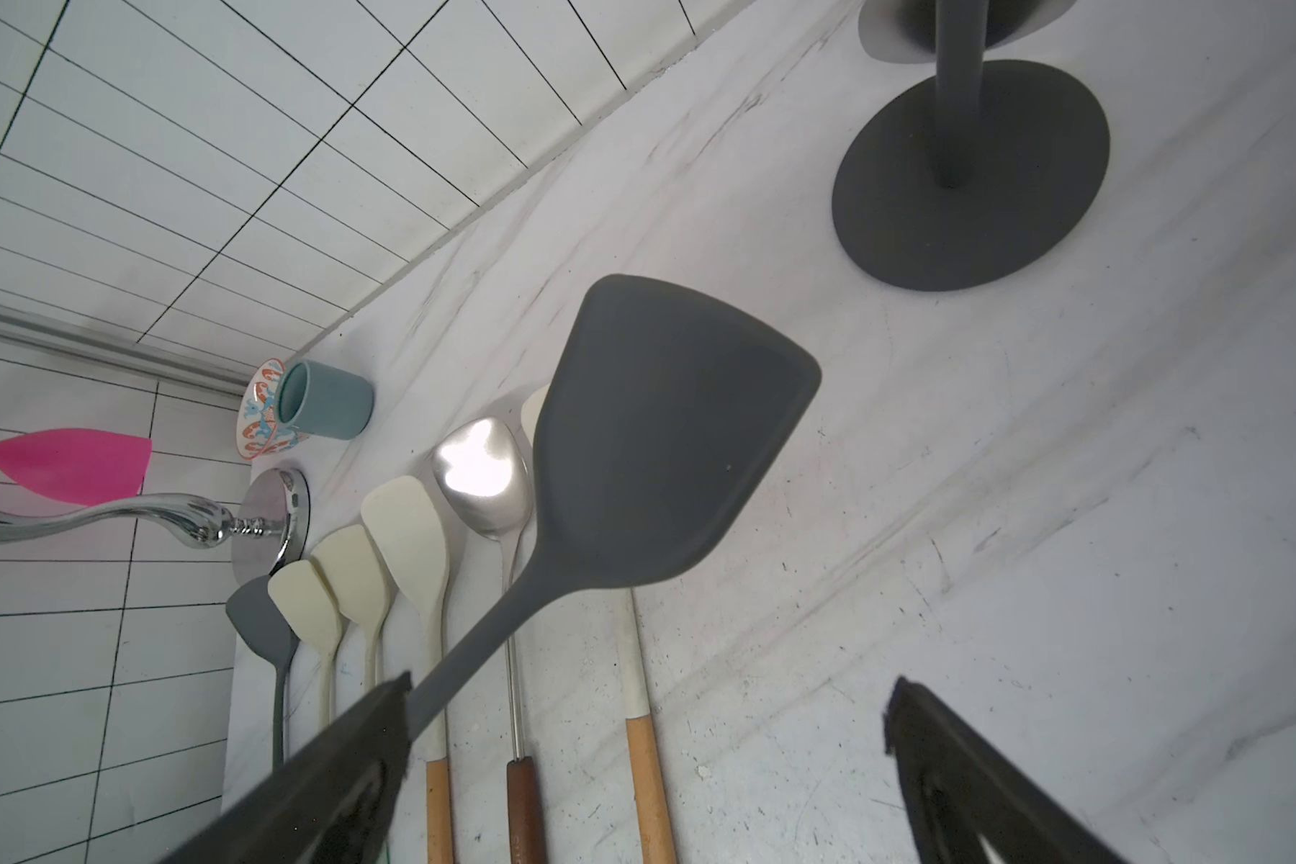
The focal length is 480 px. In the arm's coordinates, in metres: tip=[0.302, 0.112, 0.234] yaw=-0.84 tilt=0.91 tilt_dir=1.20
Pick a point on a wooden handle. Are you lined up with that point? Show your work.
Wooden handle: at (654, 820)
Going straight down, the gripper lands at: (848, 640)
Error right in the image ≈ -0.122 m
Error up in the image ≈ -0.100 m
Image right, in the arm's axes = (cos(yaw), sin(yaw)) = (cos(-0.84), sin(-0.84)) = (0.667, -0.745)
Image up, in the arm's axes = (-sin(yaw), cos(yaw)) = (0.745, 0.667)
Move = error right × image right + error up × image up = -0.122 × (0.667, -0.745) + (-0.100) × (0.745, 0.667) = (-0.156, 0.024) m
Target = tip + move = (0.302, 0.112) + (-0.156, 0.024) = (0.146, 0.136) m
Length of the move = √((-0.156)² + 0.024²) = 0.158 m
Lined up (within 0.02 m)? 0.158 ≥ 0.02, so no
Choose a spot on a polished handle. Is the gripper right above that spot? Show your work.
Polished handle: at (438, 769)
Going straight down, the gripper lands at: (848, 640)
Error right in the image ≈ -0.325 m
Error up in the image ≈ -0.105 m
Image right, in the arm's axes = (cos(yaw), sin(yaw)) = (cos(-0.84), sin(-0.84)) = (0.667, -0.745)
Image up, in the arm's axes = (-sin(yaw), cos(yaw)) = (0.745, 0.667)
Move = error right × image right + error up × image up = -0.325 × (0.667, -0.745) + (-0.105) × (0.745, 0.667) = (-0.295, 0.172) m
Target = tip + move = (0.302, 0.112) + (-0.295, 0.172) = (0.007, 0.284) m
Length of the move = √((-0.295)² + 0.172²) = 0.341 m
Lined up (within 0.02 m)? 0.341 ≥ 0.02, so no
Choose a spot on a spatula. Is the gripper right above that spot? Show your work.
Spatula: at (399, 514)
Going straight down, the gripper lands at: (848, 640)
Error right in the image ≈ -0.369 m
Error up in the image ≈ 0.086 m
Image right, in the arm's axes = (cos(yaw), sin(yaw)) = (cos(-0.84), sin(-0.84)) = (0.667, -0.745)
Image up, in the arm's axes = (-sin(yaw), cos(yaw)) = (0.745, 0.667)
Move = error right × image right + error up × image up = -0.369 × (0.667, -0.745) + 0.086 × (0.745, 0.667) = (-0.182, 0.332) m
Target = tip + move = (0.302, 0.112) + (-0.182, 0.332) = (0.120, 0.444) m
Length of the move = √((-0.182)² + 0.332²) = 0.379 m
Lined up (within 0.02 m)? 0.379 ≥ 0.02, so no
